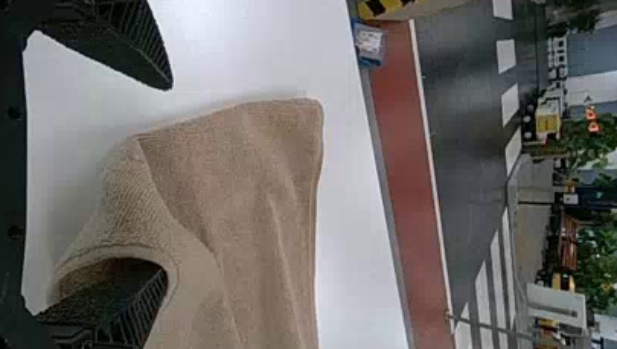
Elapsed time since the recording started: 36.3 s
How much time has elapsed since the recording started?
36.3 seconds have elapsed since the recording started.
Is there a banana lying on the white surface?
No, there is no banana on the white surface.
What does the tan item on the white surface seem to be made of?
It seems to be made of soft woven fabric, like terry cloth.
Depth-wise, how much farther is the point at (494, 31) than the point at (427, 227) (metres)? No need to be exact.
About 2.5m further away.
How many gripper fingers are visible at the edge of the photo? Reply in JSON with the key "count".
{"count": 2}
